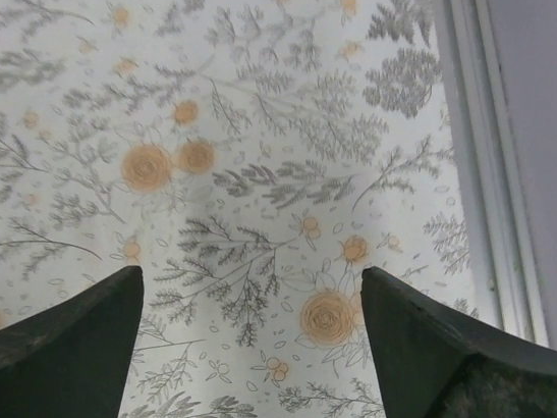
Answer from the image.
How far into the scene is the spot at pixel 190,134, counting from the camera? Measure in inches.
13.8 inches
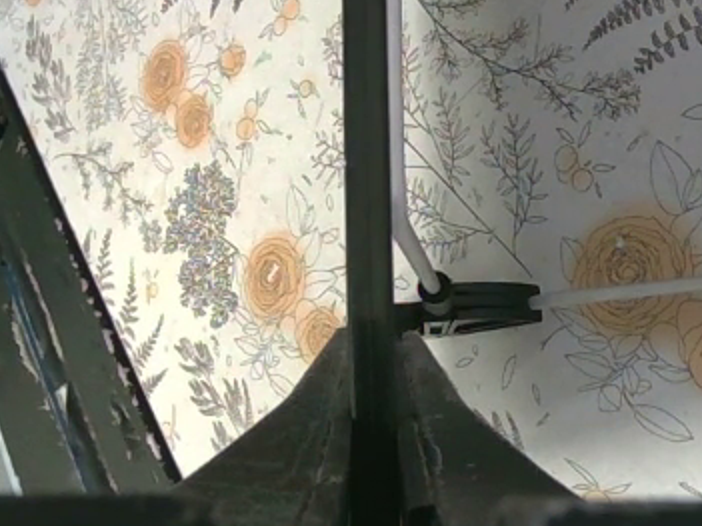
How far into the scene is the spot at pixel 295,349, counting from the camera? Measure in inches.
15.1 inches
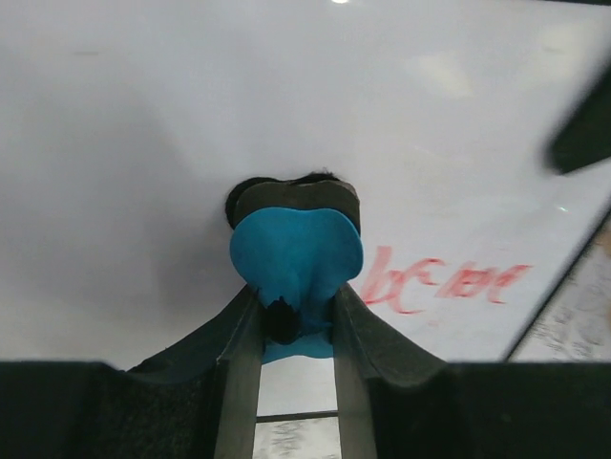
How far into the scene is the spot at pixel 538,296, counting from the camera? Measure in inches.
6.9 inches
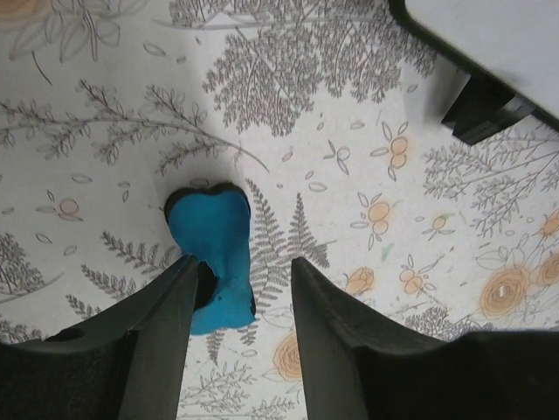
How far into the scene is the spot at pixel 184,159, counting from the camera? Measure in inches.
6.5 inches
